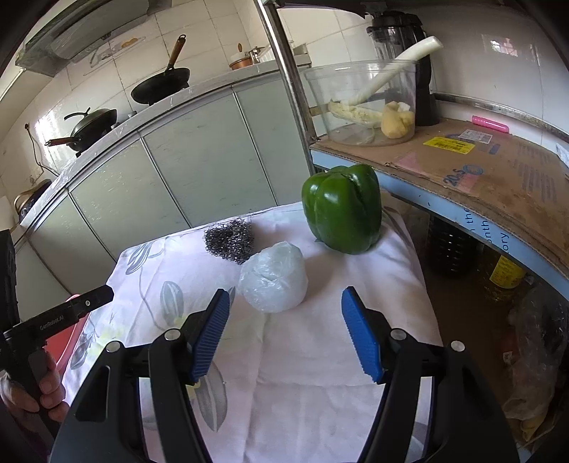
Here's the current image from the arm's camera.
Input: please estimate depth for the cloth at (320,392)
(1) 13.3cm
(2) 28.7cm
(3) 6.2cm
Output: 1
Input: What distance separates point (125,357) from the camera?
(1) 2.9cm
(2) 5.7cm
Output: 2
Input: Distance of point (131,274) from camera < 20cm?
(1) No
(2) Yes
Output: 1
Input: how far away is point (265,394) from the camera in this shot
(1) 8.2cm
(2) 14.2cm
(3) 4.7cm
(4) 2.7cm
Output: 2
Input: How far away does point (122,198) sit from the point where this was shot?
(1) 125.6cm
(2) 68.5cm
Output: 2
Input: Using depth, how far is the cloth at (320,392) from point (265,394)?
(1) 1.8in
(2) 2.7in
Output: 1
